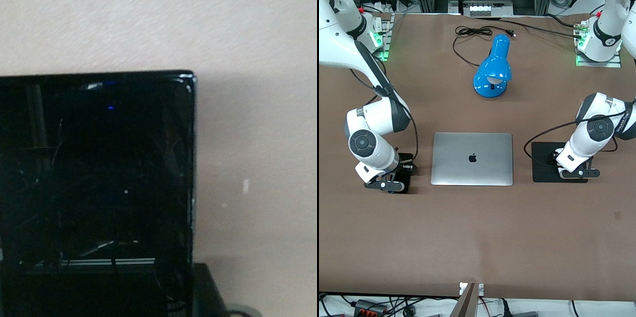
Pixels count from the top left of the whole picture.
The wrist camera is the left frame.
**Question:** Find the distance between the black phone located at (91, 178) and the camera. Measure in centimetres.
**Answer:** 12.5 cm

**Question:** From the camera, how far is the spot at pixel (202, 128)? Measure in centimetres.
**Answer:** 15.1 cm

**Question:** depth of the spot at pixel (82, 294)
Measure in centimetres.
**Answer:** 13.6 cm

**Question:** How far from the camera would you say the spot at pixel (107, 225) is? Measure in centimetres.
**Answer:** 13.0 cm

